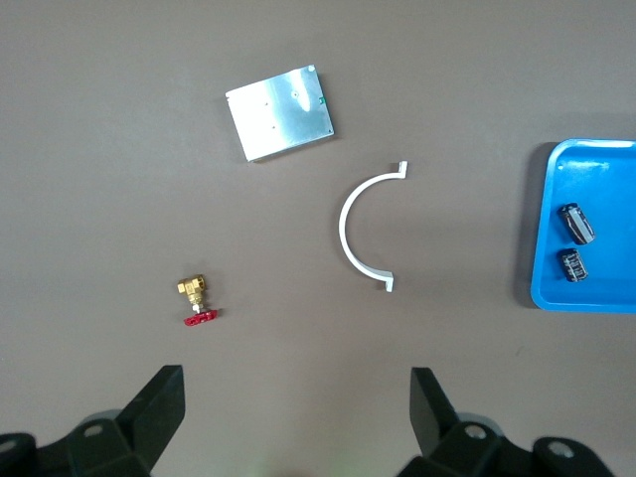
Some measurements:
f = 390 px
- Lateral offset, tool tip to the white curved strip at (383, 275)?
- Right 10.5 cm.
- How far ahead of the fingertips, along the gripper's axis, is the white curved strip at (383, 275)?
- 43.1 cm.
